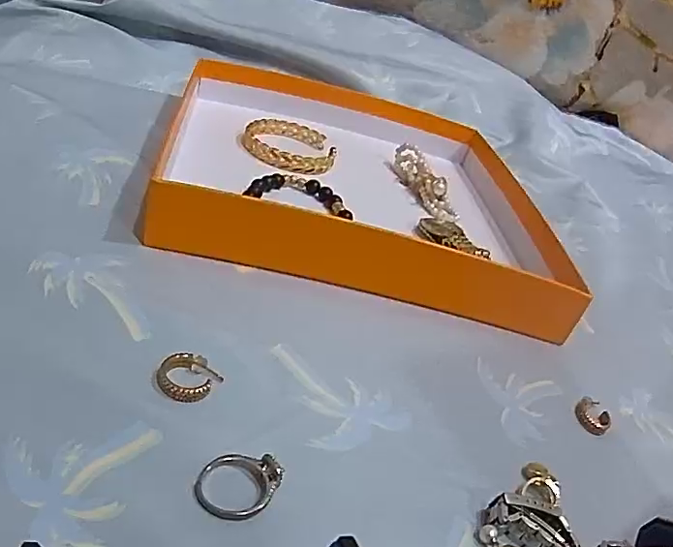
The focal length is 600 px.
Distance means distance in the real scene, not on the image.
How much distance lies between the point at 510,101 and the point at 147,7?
31.8 centimetres

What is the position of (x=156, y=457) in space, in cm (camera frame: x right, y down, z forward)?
(-4.9, 5.1, 15.3)

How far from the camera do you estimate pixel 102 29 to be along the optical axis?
0.427 m

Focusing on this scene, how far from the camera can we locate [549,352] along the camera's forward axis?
10.83 inches

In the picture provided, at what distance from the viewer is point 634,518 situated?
0.202 meters

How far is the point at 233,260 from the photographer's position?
0.245 m

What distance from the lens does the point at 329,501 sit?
161mm

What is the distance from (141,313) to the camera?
0.202 metres

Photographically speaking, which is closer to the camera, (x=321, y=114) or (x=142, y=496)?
(x=142, y=496)

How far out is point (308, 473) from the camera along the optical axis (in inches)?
6.59

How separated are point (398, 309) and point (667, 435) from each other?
153 mm

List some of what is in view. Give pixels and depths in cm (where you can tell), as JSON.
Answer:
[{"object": "dark bead bracelet", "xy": [297, 190]}, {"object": "orange box", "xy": [341, 256], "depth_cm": 24.8}, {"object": "gold hoop earring", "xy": [186, 379]}, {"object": "silver ring", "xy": [236, 488]}, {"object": "gold braided bangle", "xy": [285, 141]}]

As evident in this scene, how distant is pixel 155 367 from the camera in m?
0.182

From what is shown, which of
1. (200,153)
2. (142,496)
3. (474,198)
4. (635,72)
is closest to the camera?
(142,496)

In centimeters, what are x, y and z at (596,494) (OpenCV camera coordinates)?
(10.5, 7.7, 20.5)

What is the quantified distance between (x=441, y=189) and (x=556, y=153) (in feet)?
0.666

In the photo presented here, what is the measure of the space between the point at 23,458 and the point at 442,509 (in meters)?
0.125

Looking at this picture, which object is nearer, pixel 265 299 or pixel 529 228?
pixel 265 299
